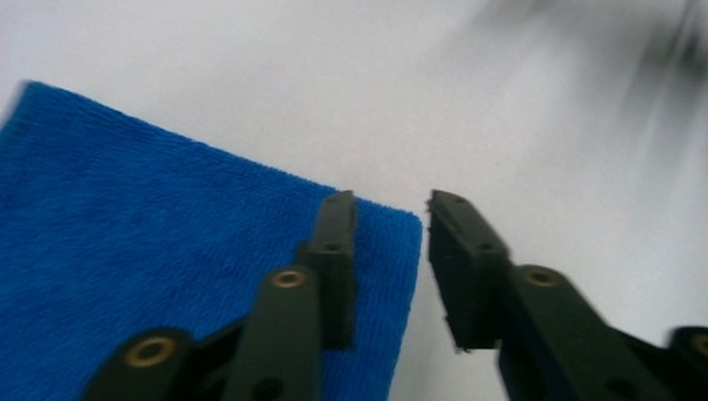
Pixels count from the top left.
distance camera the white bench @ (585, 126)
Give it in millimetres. It's about 189 mm away.
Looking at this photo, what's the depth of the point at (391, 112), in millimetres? Approximately 174 mm.
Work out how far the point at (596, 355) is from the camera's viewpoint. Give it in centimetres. Roughly 5.1 cm.
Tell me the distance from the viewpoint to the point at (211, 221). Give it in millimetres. Approximately 110 mm.
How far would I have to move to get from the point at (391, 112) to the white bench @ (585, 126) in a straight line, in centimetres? I'd say 10.5 cm.
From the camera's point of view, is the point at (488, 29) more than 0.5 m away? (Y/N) N.
